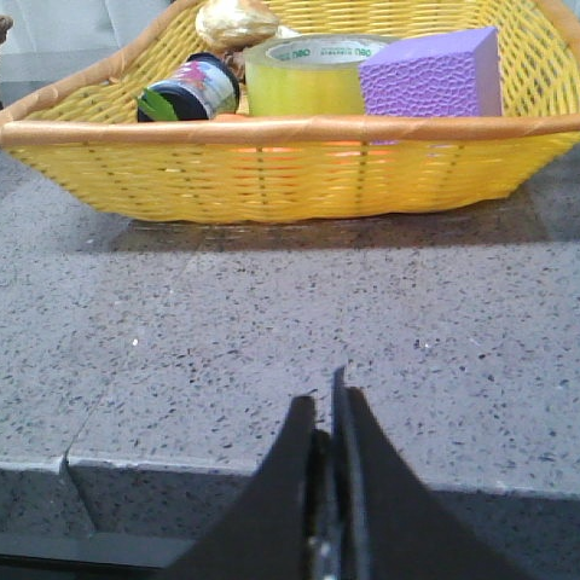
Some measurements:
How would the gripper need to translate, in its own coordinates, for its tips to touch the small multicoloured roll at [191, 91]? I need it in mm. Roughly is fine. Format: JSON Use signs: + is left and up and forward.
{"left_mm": 81, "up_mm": 49, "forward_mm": 280}

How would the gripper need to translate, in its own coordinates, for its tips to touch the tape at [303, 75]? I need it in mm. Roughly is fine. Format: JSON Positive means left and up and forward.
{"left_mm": 13, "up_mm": 58, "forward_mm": 270}

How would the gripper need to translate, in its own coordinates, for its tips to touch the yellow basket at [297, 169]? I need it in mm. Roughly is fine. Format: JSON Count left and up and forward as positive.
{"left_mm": 13, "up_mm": 22, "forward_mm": 169}

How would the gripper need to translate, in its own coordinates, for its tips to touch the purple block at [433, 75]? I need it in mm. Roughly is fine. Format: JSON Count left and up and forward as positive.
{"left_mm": -50, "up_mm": 61, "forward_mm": 200}

